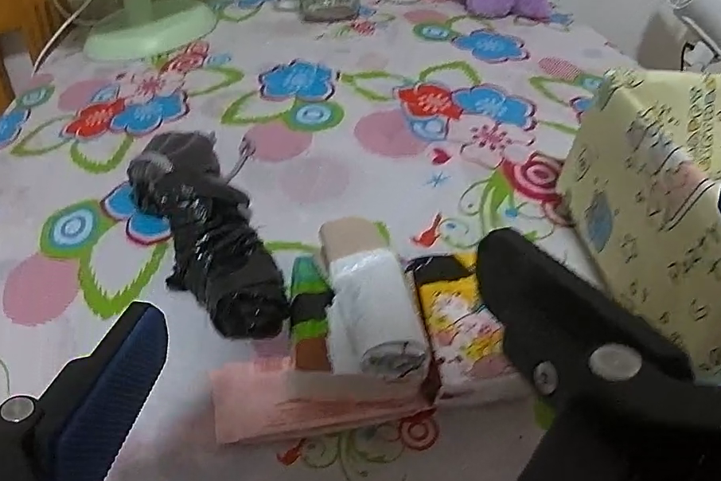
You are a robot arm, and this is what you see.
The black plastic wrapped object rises four centimetres from the table.
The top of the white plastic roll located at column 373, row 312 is five centimetres above the table.
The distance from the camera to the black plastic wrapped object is twenty-four centimetres.
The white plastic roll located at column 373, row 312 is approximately four centimetres in width.
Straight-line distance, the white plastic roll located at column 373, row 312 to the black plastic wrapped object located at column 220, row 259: nine centimetres.
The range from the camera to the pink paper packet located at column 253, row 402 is nineteen centimetres.
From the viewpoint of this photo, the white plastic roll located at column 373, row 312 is eighteen centimetres away.
